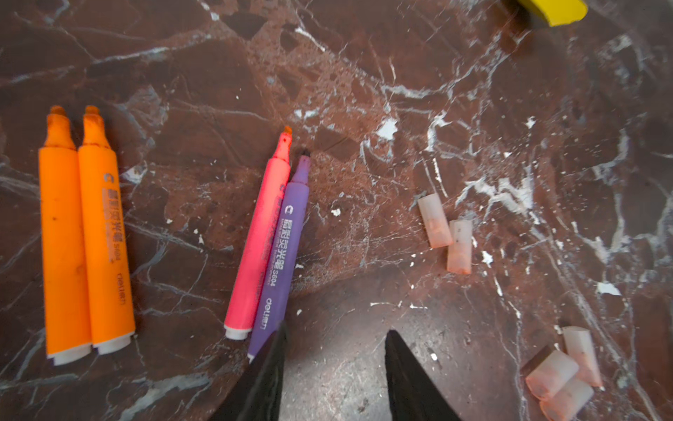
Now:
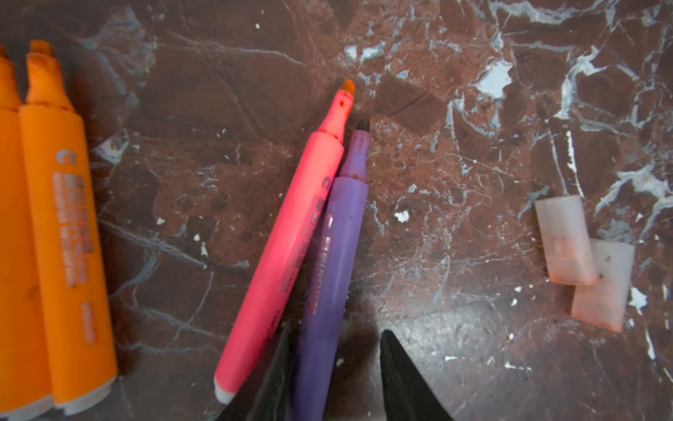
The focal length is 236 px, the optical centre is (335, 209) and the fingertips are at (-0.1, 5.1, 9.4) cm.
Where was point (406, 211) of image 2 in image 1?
[338, 208]
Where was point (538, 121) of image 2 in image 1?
[415, 152]
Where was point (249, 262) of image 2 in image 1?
[233, 246]
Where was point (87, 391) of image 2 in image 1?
[118, 335]
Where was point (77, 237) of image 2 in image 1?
[114, 230]
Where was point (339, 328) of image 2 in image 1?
[297, 288]
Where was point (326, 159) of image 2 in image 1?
[280, 173]
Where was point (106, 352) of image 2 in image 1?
[129, 311]
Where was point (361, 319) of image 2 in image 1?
[312, 281]
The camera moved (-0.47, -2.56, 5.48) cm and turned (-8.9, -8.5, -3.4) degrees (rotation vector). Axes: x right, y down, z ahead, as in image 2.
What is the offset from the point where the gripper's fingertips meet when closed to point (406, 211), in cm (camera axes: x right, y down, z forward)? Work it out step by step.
Same point in image 1: (338, 208)
Lens distortion: small
With the camera's turn undone = (338, 208) rotated by (8.9, 8.5, 3.4) degrees = (375, 172)
Parallax in y = 172 - 211 = -39 px
Pixels from centre = 172 - 209 = -37 px
Depth = (focal length * move down - pixels from centre * move ahead) / parallax = (236 * (-2.56) - (-37) * 5.48) / (-39) = (-604.16 - (-202.76)) / (-39) = -401.4 / (-39) = 10.3 cm
Right of the camera = (x - centre x) * depth / focal length = (406 - 335) * 10.3 / 236 = 3.1 cm
Down from the camera = (y - centre y) * depth / focal length = (211 - 209) * 10.3 / 236 = 0.1 cm
From the fingertips = (right, down, depth) - fingertips = (3.1, 0.1, 10.3) - (-0.1, 5.1, 9.4) = (3.2, -5.0, 0.9) cm
If I closed now, would that point be between the fingertips? no
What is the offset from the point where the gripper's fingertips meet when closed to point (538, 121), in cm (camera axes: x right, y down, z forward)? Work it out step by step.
Same point in image 1: (415, 152)
Lens distortion: small
With the camera's turn undone = (415, 152) rotated by (8.9, 8.5, 3.4) degrees = (467, 113)
Parallax in x = 467 - 538 = -71 px
Pixels from centre = 467 - 335 = 132 px
Depth = (focal length * move right - pixels from centre * move ahead) / parallax = (236 * (-0.47) - 132 * 5.48) / (-71) = (-110.92 - 723.36) / (-71) = -834.28 / (-71) = 11.8 cm
Right of the camera: about 10.2 cm
Down from the camera: about -4.1 cm
From the fingertips = (right, down, depth) - fingertips = (10.2, -4.1, 11.8) - (-0.1, 5.1, 9.4) = (10.3, -9.2, 2.4) cm
If I closed now, would that point be between the fingertips? no
